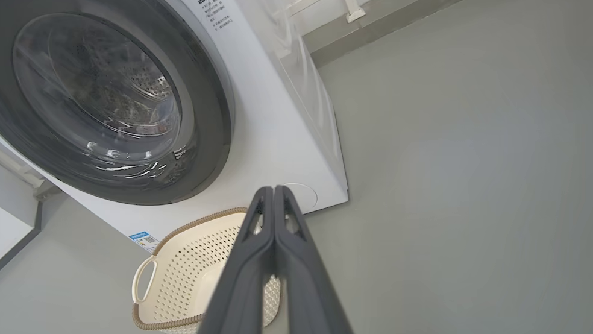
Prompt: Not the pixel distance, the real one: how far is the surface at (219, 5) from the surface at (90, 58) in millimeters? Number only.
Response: 270

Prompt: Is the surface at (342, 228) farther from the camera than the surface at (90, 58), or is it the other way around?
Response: surface at (342, 228)

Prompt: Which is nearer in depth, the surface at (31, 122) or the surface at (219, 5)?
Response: surface at (219, 5)

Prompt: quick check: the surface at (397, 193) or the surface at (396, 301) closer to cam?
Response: surface at (396, 301)

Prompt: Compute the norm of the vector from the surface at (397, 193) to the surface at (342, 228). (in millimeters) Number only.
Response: 133

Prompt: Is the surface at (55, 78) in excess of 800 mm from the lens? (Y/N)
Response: N

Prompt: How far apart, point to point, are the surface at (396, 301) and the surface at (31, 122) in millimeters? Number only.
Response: 715

